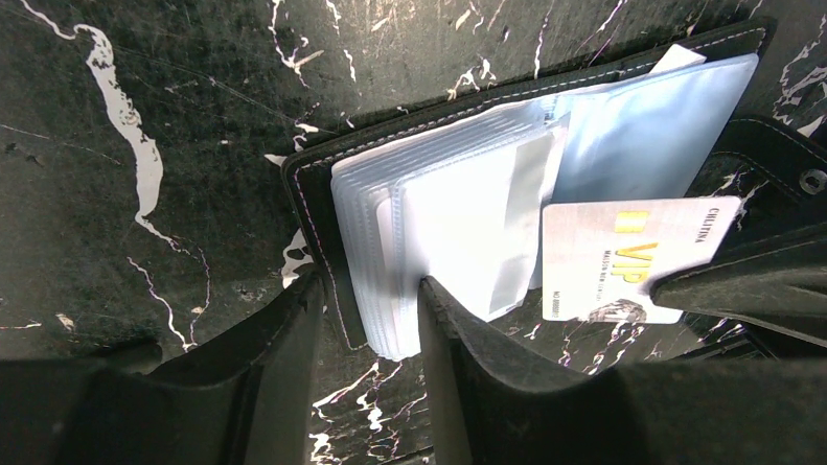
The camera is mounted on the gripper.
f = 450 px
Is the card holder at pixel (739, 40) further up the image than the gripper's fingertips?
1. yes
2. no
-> 1.
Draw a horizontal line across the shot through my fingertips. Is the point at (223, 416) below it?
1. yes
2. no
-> 1.
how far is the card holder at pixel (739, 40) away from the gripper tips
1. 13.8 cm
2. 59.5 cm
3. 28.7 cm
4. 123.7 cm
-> 1.
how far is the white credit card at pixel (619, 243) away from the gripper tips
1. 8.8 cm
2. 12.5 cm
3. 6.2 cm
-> 1.
